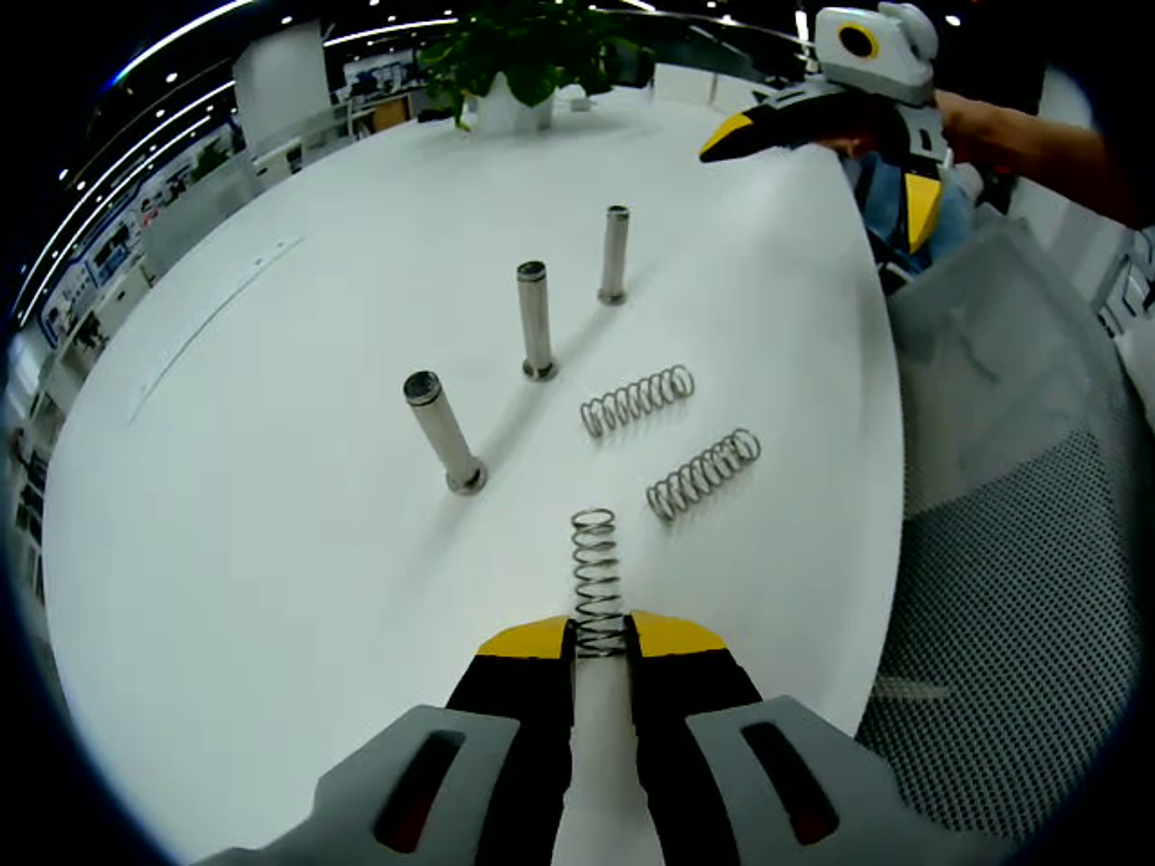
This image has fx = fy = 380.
Width-wise, the held spring comes in at 16 mm.
Looking through the camera, the held spring is about 134 mm away.
